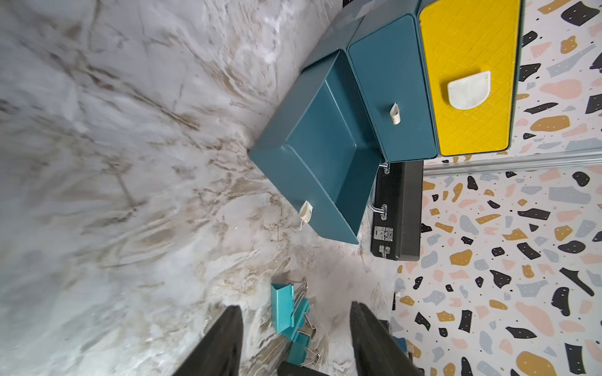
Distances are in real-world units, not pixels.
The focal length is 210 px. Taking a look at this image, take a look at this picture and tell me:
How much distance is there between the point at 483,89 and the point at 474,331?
63.1cm

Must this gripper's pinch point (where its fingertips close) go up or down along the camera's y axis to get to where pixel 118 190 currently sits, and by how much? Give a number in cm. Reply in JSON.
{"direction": "up", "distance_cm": 5.4}

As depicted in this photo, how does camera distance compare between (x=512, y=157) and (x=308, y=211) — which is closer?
(x=308, y=211)

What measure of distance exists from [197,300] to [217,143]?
14.1 centimetres

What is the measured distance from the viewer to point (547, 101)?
1.581 feet

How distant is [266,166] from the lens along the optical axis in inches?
9.17

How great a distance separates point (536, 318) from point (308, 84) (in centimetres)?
75.7

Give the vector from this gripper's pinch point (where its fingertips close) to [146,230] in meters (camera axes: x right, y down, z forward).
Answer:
(-0.118, -0.025, 0.070)

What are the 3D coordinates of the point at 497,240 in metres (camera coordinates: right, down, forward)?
(0.582, 0.122, 0.610)

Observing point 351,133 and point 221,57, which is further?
point 351,133

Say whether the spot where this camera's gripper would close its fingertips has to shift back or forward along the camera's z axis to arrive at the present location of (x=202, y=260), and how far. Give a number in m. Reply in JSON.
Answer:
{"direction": "forward", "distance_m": 0.104}

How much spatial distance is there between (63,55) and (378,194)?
1.644 ft

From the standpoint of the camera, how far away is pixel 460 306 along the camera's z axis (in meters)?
0.594

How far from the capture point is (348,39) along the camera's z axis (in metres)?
0.252

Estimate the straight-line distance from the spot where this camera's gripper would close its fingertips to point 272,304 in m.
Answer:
0.179

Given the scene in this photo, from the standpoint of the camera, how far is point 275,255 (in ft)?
0.884

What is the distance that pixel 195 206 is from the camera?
0.193 meters

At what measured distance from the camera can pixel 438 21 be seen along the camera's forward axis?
190 mm

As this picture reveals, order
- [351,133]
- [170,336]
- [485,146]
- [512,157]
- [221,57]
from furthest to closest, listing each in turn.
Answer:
1. [512,157]
2. [351,133]
3. [485,146]
4. [221,57]
5. [170,336]

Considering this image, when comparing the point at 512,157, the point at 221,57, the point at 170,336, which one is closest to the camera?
the point at 170,336

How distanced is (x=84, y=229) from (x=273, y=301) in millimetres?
187

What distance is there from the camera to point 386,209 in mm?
473

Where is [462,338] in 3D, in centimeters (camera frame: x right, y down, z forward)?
(44.8, 36.0, 56.6)

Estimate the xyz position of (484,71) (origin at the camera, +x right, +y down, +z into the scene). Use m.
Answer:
(0.180, -0.111, 0.201)

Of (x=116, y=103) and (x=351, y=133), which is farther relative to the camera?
(x=351, y=133)

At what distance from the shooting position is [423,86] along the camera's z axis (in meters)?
0.238

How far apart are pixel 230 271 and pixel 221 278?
0.037ft
